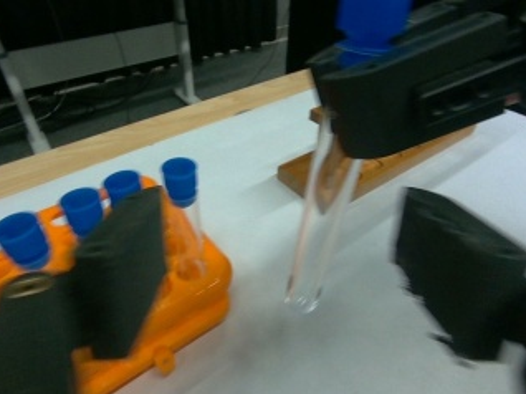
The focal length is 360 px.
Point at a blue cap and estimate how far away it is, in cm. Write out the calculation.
Position in the image: (17, 232)
Edges: (6, 217), (45, 262)
Size in pixels = √((45 - 6)² + (262 - 217)²) = 60 px
Actual size ≈ 2.2 cm
Distance from the camera = focal length · actual size / size in pixels = 360 · 2.2 / 60 = 13.2 cm
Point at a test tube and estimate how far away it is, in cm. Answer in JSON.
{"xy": [334, 171], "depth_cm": 10.7}
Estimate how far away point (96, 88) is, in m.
2.036
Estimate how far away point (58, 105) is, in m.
1.839
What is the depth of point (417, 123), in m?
0.089
